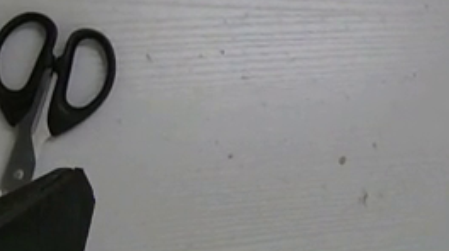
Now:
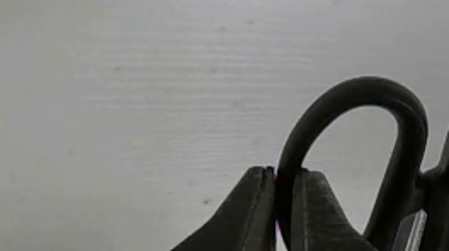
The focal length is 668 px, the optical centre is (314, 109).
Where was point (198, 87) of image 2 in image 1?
[213, 66]
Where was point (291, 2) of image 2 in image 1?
out of view
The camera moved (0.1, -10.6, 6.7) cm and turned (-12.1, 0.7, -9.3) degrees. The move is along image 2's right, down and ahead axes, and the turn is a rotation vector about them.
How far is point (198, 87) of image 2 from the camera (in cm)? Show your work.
Same point in image 1: (213, 66)
Lens distortion: small
Corrected for the turn = (213, 66) rotated by (12.1, -0.7, 9.3) degrees = (221, -97)
Disparity in y = -97 − 87 = -184 px
Pixels from centre = -97 − 109 = -206 px
Depth = (focal length × move down − pixels from centre × move ahead) / disparity = (668 × (-10.6) − (-206) × 6.7) / (-184) = (-7080.8 − (-1380.2)) / (-184) = -5700.6 / (-184) = 31.0 cm
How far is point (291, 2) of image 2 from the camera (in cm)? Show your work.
Same point in image 1: out of view, so can't triangulate
Estimated depth ≈ 32.6 cm
